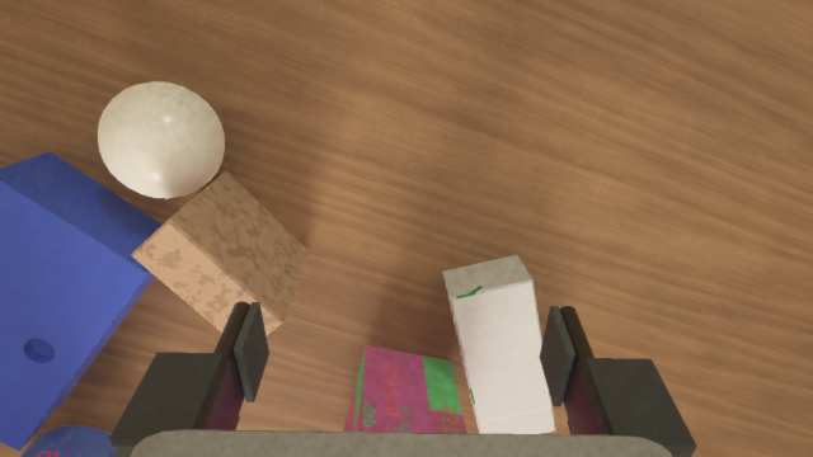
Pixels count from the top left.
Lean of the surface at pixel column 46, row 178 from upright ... 0°
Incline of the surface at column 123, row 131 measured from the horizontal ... 23°
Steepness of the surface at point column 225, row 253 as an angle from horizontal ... 90°
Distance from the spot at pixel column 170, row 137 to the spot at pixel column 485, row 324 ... 5 inches
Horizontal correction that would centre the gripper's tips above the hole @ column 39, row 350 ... 5 inches
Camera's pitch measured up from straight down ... 21°
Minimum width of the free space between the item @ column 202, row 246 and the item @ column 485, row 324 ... 2 inches
